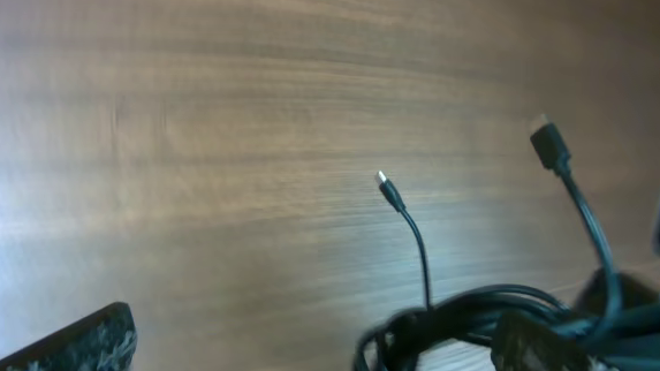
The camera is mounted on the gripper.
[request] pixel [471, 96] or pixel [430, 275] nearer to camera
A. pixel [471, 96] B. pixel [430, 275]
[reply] B.
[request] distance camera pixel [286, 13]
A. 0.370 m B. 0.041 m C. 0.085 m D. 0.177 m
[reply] A.
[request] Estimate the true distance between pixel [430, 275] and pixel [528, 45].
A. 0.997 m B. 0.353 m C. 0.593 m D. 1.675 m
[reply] B.
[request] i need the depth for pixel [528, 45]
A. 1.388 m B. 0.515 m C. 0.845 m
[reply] B.
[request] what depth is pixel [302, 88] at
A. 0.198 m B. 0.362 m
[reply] B.
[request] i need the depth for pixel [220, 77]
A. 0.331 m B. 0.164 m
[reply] A.
